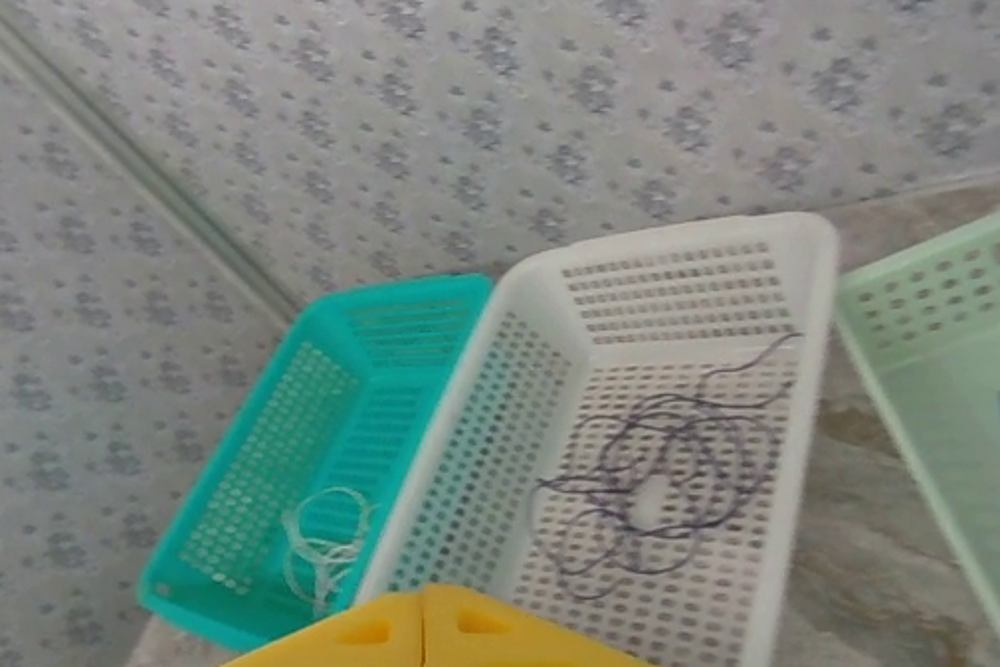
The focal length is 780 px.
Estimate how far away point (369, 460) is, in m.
0.77
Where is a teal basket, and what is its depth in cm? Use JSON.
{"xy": [337, 412], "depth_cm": 82.6}
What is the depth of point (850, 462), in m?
0.49
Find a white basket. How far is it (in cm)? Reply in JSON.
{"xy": [600, 323], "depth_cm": 63.9}
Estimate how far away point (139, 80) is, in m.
0.84
